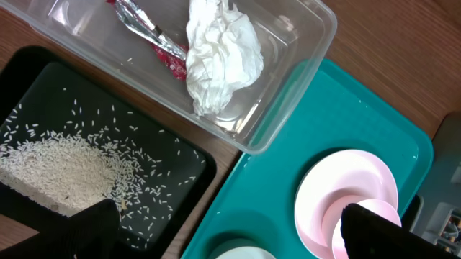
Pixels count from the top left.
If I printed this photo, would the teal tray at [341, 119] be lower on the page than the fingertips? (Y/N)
N.
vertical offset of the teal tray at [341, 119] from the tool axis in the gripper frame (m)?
Down: 0.080 metres.
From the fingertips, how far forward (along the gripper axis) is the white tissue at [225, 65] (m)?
0.231 metres.
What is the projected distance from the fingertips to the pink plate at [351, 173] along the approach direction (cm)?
24.4 centimetres.
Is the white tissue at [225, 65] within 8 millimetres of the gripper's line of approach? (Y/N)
N.
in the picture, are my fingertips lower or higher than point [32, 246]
Higher.
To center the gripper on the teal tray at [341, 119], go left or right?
Right.
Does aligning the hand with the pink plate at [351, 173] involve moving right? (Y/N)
Y.
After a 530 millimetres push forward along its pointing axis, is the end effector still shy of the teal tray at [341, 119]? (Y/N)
N.
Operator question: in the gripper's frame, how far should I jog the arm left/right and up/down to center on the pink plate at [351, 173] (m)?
Right: 0.198 metres, down: 0.160 metres.
